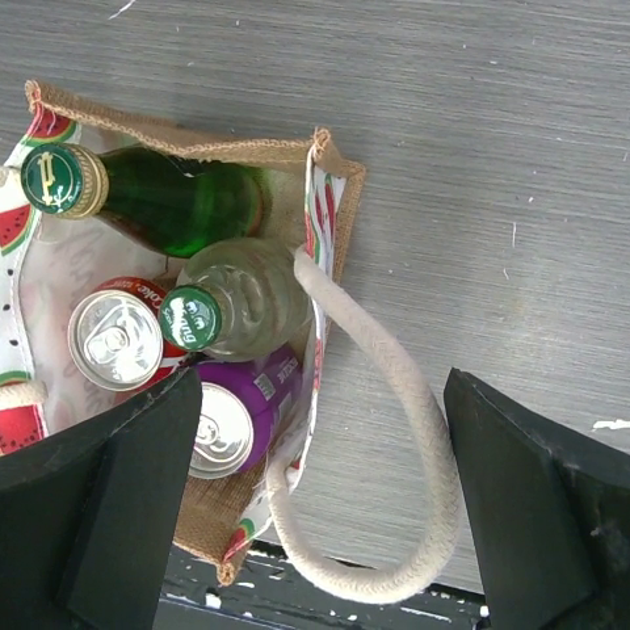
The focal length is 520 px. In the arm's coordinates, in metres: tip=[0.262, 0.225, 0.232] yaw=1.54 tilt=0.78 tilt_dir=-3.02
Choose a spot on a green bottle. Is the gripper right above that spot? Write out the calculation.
Green bottle: at (159, 197)
Going straight down, the gripper lands at: (371, 314)
Offset right in the image ≈ -0.087 m
Offset up in the image ≈ 0.065 m
Image right, in the arm's axes = (cos(yaw), sin(yaw)) = (cos(1.54), sin(1.54)) = (0.031, 1.000)
Image up, in the arm's axes = (-sin(yaw), cos(yaw)) = (-1.000, 0.031)
Move = offset right · image right + offset up · image up = -0.087 · (0.031, 1.000) + 0.065 · (-1.000, 0.031) = (-0.068, -0.085) m
New position = tip + move = (0.262, 0.225) + (-0.068, -0.085) = (0.194, 0.140) m
Length of the move = √((-0.068)² + (-0.085)²) = 0.109 m
Lined up (within 0.02 m)? 0.109 ≥ 0.02, so no
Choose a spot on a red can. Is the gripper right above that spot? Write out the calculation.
Red can: at (114, 339)
Going straight down, the gripper lands at: (371, 314)
Offset right in the image ≈ -0.127 m
Offset up in the image ≈ -0.004 m
Image right, in the arm's axes = (cos(yaw), sin(yaw)) = (cos(1.54), sin(1.54)) = (0.031, 1.000)
Image up, in the arm's axes = (-sin(yaw), cos(yaw)) = (-1.000, 0.031)
Move = offset right · image right + offset up · image up = -0.127 · (0.031, 1.000) + (-0.004) · (-1.000, 0.031) = (0.000, -0.127) m
New position = tip + move = (0.262, 0.225) + (0.000, -0.127) = (0.262, 0.098) m
Length of the move = √(0.000² + (-0.127)²) = 0.127 m
Lined up (within 0.02 m)? 0.127 ≥ 0.02, so no
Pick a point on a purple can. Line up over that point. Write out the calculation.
Purple can: at (232, 420)
Going straight down, the gripper lands at: (371, 314)
Offset right in the image ≈ -0.064 m
Offset up in the image ≈ -0.045 m
Image right, in the arm's axes = (cos(yaw), sin(yaw)) = (cos(1.54), sin(1.54)) = (0.031, 1.000)
Image up, in the arm's axes = (-sin(yaw), cos(yaw)) = (-1.000, 0.031)
Move = offset right · image right + offset up · image up = -0.064 · (0.031, 1.000) + (-0.045) · (-1.000, 0.031) = (0.043, -0.065) m
New position = tip + move = (0.262, 0.225) + (0.043, -0.065) = (0.305, 0.160) m
Length of the move = √(0.043² + (-0.065)²) = 0.078 m
Lined up already (within 0.02 m)? 0.078 ≥ 0.02, so no
